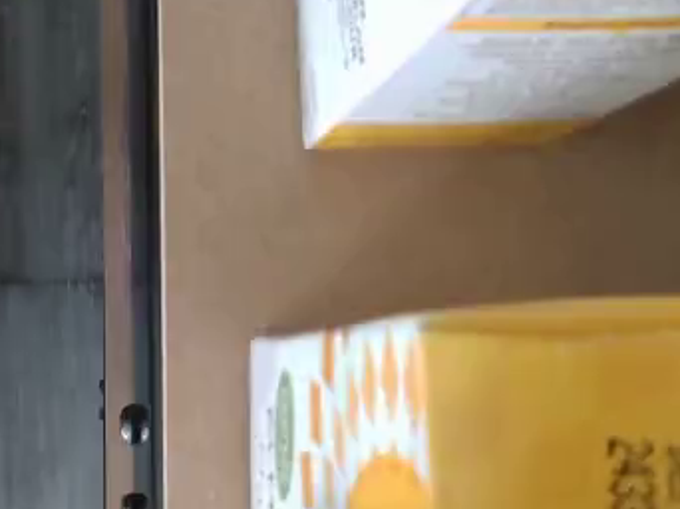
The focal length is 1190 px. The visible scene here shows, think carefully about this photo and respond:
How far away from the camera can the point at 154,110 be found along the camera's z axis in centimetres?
25.4

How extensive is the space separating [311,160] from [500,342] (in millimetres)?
141

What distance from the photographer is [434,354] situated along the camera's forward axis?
0.110 metres

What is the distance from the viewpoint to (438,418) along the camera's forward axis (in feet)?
0.359

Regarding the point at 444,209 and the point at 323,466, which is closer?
the point at 323,466

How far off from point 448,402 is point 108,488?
808 mm

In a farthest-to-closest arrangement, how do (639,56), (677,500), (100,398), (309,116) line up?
(100,398), (309,116), (639,56), (677,500)

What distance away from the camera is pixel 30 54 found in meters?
0.957

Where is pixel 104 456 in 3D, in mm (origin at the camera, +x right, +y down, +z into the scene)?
(-176, 151, 896)

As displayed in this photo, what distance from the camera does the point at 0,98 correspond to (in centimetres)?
94.9

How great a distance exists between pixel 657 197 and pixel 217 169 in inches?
3.68

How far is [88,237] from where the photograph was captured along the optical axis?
0.953m

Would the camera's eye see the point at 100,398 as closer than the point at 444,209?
No

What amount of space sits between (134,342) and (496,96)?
121 mm

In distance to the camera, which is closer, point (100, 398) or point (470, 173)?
point (470, 173)

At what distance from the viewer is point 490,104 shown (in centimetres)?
20.9

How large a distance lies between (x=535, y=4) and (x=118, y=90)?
0.779m

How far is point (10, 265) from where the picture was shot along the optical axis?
3.075 feet

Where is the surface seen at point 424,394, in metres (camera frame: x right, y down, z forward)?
(0.008, 0.013, 0.110)

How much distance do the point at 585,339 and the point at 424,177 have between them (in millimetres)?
143

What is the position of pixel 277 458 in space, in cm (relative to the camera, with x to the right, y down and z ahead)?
(-1.0, 3.3, 19.5)

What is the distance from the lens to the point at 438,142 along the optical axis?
246 mm

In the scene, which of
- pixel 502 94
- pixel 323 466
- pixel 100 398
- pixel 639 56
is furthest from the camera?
pixel 100 398
